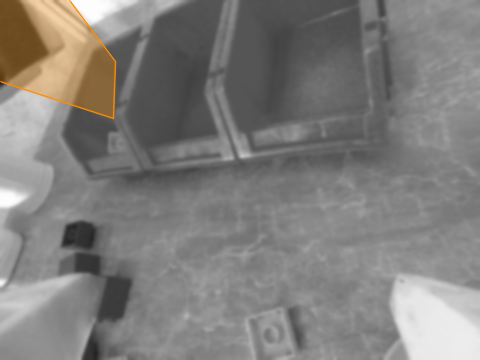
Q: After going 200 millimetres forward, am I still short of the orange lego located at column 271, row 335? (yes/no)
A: No.
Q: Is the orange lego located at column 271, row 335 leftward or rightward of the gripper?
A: right
